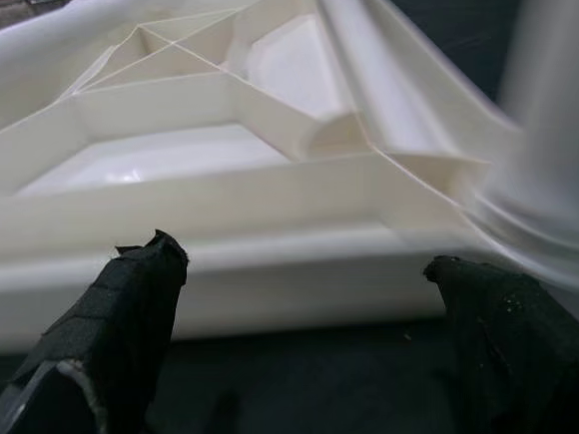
Input: At what distance from the camera does point <565, 384> appear? Answer in a sentence.
Output: The camera is 59 millimeters from point <565, 384>.
Input: Which one's nearer, point <341, 344> or point <155, 145>? Answer in a sentence.
Output: Pretty sure it's point <341, 344>.
Input: Estimate how far from the lens point <225, 130> is. Tell me briefly.
Output: Depth: 245 millimeters.
Input: I'd like the distance from the camera to point <198, 395>. Tell me briefly.
Output: About 132 millimeters.
Input: Does point <306, 389> appear closer to the camera than point <470, 385> in this picture? Return a boolean.
Output: false
